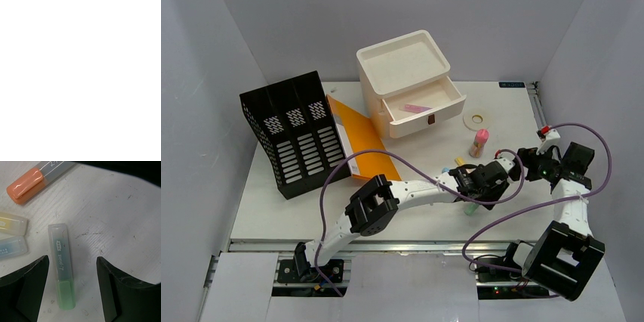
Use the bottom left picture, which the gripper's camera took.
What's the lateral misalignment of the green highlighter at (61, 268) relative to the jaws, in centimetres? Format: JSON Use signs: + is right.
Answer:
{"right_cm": -1.5}
